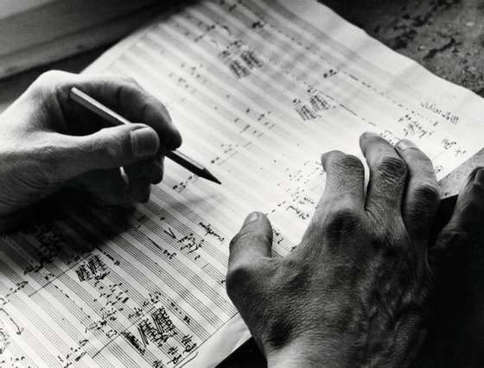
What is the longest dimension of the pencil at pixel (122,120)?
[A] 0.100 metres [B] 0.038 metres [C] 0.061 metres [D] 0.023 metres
[A] 0.100 metres
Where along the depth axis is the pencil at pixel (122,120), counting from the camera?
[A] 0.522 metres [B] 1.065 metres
[A] 0.522 metres
